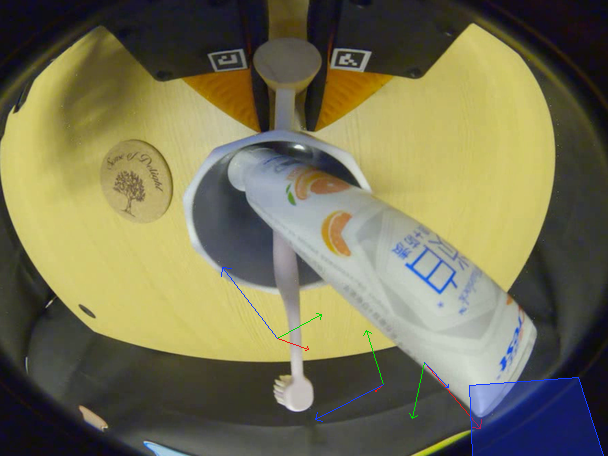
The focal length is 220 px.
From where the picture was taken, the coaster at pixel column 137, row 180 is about 17.4 cm away.
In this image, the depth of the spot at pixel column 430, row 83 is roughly 14.2 cm.
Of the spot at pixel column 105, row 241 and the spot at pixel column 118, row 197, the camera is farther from the spot at pixel column 105, row 241.
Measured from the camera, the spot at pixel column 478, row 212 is 22.8 cm away.
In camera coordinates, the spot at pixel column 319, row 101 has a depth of 9.8 cm.
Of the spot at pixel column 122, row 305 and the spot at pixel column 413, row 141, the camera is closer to the spot at pixel column 413, row 141.
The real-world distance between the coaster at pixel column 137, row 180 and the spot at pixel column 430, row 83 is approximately 32.0 cm.
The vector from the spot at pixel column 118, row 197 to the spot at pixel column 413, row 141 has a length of 32.3 cm.
